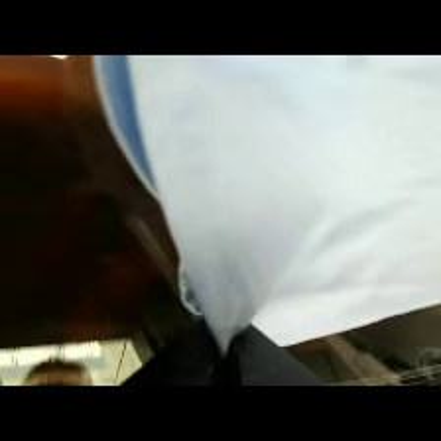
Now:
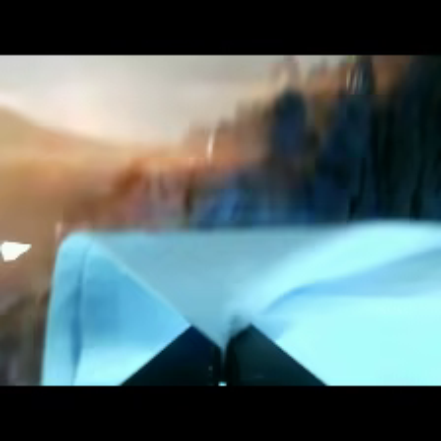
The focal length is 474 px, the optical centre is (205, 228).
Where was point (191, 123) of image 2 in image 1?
out of view
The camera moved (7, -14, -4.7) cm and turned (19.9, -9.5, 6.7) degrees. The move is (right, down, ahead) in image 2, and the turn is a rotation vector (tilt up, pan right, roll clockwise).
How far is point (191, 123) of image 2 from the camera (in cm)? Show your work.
Match in image 1: out of view, so can't triangulate
Depth: about 25.9 cm
